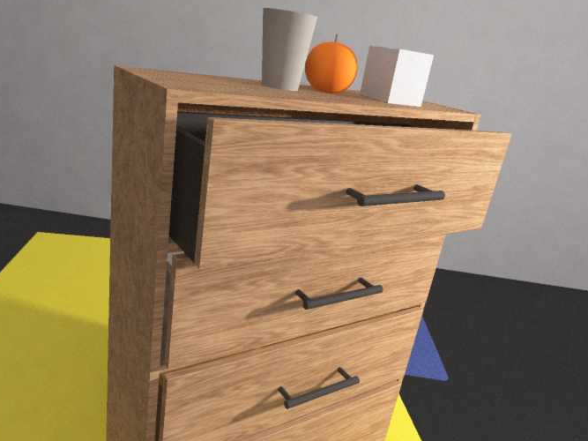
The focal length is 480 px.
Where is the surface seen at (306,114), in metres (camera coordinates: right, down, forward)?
(0.019, -0.163, 0.731)

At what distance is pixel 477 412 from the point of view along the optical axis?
87.68 inches

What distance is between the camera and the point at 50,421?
825 mm

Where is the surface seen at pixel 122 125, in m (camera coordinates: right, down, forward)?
(-0.197, -0.109, 0.543)

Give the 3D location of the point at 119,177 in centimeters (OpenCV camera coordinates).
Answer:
(-21.0, -5.2, 56.8)

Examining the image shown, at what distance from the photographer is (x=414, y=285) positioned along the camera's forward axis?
747 millimetres

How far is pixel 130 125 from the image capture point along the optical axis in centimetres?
51.7

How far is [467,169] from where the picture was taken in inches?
24.37

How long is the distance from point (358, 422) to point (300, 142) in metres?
0.557

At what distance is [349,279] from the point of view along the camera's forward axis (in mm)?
651

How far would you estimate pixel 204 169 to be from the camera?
41.2cm

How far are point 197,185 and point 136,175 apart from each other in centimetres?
12.1

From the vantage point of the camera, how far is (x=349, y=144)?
0.486m

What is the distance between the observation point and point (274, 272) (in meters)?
0.566
